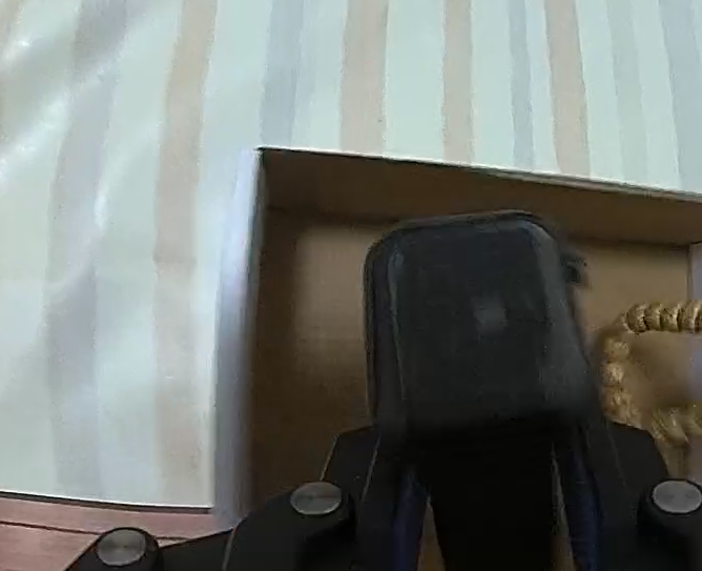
1. quick check: the spot at <455, 468> or the spot at <295, 419> closer to cam?
spot at <455, 468>
2. Please report the distance between the lens and the spot at <138, 329>. Use cm. Roughly is fine. Leave out the unit.
21
3. Depth-wise, the spot at <570, 503> or the spot at <138, 509>: which comes first?
spot at <570, 503>
